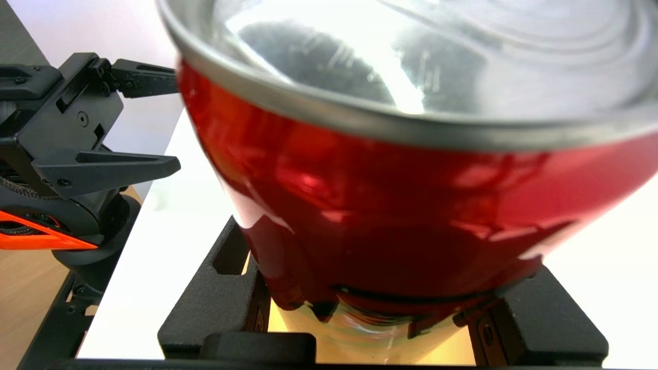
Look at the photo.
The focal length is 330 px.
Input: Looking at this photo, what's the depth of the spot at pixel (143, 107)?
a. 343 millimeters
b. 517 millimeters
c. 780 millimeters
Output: b. 517 millimeters
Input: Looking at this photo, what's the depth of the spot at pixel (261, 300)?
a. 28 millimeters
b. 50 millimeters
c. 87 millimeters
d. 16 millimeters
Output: c. 87 millimeters
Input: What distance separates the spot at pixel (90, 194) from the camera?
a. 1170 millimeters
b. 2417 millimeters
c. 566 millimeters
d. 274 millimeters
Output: d. 274 millimeters
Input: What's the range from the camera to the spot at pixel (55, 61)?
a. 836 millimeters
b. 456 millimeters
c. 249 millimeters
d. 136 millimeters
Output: b. 456 millimeters
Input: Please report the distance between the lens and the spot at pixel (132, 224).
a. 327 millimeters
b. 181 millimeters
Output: a. 327 millimeters
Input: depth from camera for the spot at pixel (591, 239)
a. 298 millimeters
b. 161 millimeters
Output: a. 298 millimeters
